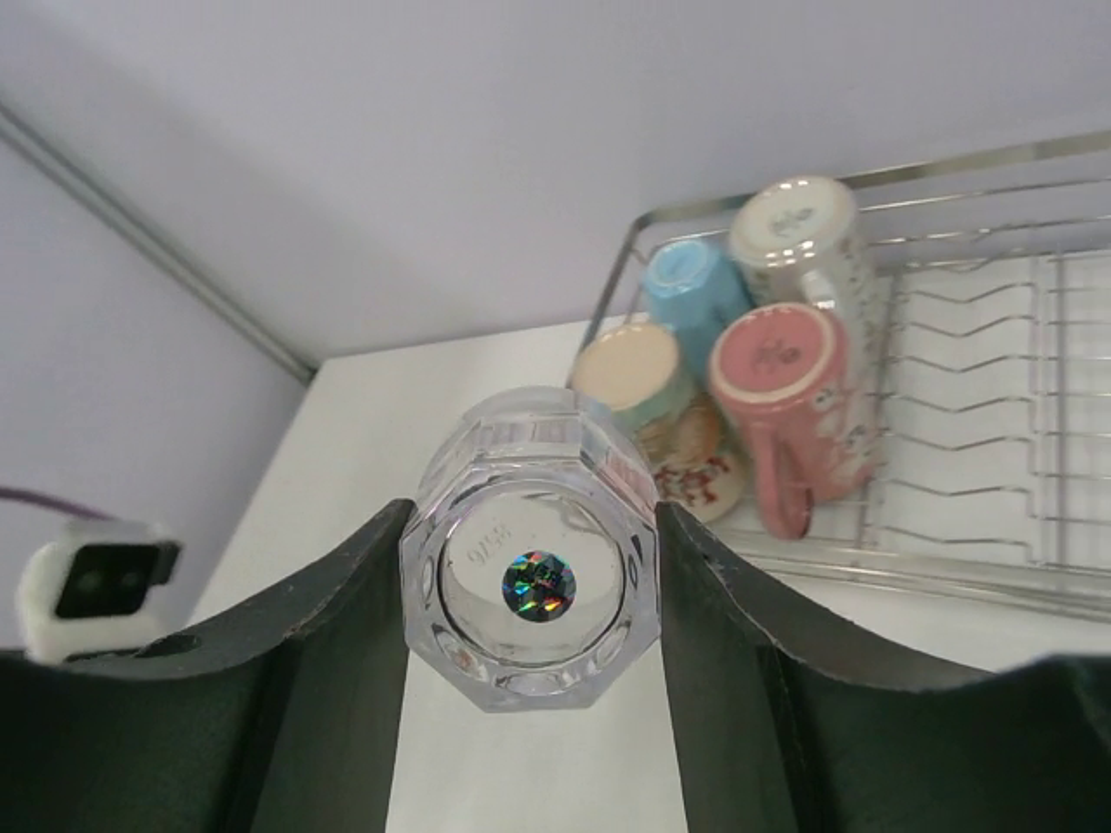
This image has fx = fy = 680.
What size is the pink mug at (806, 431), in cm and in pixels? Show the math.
Real size ≈ 13.9 cm
Edge pixels: (758, 308), (833, 499)
Size in pixels = sqrt((833 - 758)^2 + (499 - 308)^2) = 205 px
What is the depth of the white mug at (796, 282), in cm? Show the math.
Real size ≈ 8.4 cm
Edge pixels: (753, 294), (870, 263)
Size in pixels = sqrt((870 - 753)^2 + (294 - 263)^2) = 121 px
Depth = focal length * real size / size in pixels = 680 * 8.4 / 121 = 47.2 cm
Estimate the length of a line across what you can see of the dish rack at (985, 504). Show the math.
Real size ≈ 30.8 cm
Edge pixels: (911, 165), (911, 590)
Size in pixels = 590 - 165 = 425 px
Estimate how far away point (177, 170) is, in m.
0.719
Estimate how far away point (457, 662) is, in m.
0.129
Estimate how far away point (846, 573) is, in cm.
46.0
